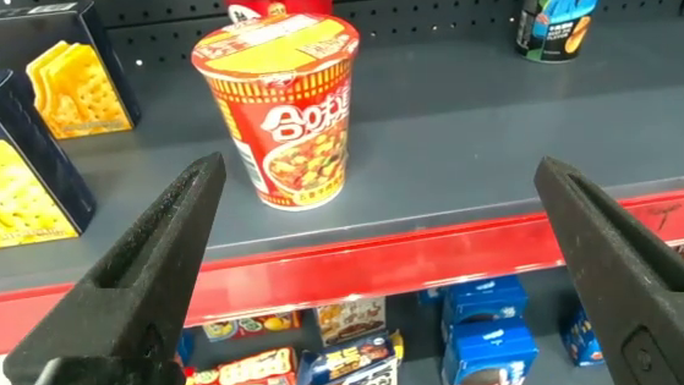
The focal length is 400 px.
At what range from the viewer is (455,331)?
0.537m

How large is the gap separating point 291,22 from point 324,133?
83 millimetres

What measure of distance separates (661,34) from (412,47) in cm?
29.8

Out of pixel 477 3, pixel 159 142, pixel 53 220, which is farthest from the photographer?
pixel 477 3

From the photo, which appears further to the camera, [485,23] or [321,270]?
[485,23]

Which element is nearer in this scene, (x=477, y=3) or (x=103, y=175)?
(x=103, y=175)

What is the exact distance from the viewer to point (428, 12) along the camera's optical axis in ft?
1.545

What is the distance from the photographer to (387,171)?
314mm

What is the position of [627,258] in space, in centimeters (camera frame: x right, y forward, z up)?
(6.0, 8.2, -1.4)

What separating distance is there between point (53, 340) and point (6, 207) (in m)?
0.254

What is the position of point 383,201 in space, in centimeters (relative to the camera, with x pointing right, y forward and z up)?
(3.0, 29.0, -0.6)

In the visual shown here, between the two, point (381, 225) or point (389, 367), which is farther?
point (389, 367)

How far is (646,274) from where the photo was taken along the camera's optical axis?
0.258ft

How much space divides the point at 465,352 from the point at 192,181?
1.626 feet

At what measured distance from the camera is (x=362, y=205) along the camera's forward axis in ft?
0.944

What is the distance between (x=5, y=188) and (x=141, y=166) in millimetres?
99

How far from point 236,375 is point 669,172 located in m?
0.535

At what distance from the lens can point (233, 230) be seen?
0.276 m

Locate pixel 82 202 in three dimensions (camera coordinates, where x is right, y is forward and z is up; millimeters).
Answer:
(-186, 289, -7)

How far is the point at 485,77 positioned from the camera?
0.415m

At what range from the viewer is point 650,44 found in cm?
45.3

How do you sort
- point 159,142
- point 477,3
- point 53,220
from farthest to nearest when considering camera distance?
point 477,3 → point 159,142 → point 53,220

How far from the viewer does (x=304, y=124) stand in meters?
0.241
